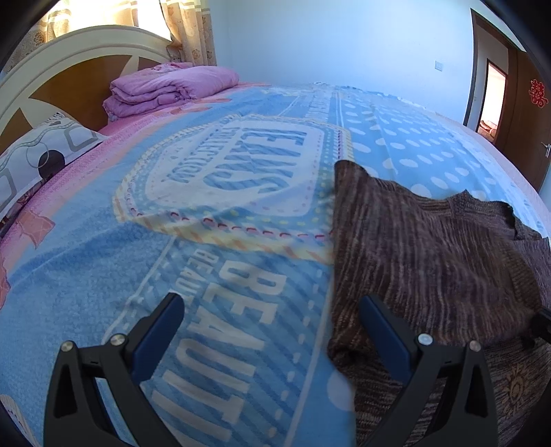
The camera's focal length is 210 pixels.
Locate the blue printed bedspread with one point.
Answer:
(224,213)
Locate a folded pink quilt with one point.
Answer:
(169,88)
From the surface at (274,401), how far is the surface at (285,161)? [metres] Just the number.
Answer:
0.233
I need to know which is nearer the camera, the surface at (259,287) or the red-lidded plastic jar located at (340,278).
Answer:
not in this picture
